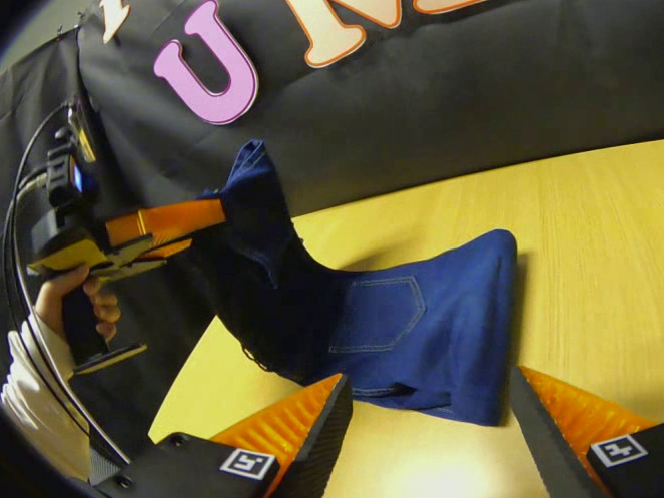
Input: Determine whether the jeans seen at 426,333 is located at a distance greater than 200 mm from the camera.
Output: Yep.
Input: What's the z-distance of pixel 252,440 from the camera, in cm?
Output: It's roughly 9.4 cm from the lens.
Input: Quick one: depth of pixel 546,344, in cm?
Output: The camera is 25.4 cm from pixel 546,344.
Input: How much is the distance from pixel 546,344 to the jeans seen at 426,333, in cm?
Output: ~12.6 cm
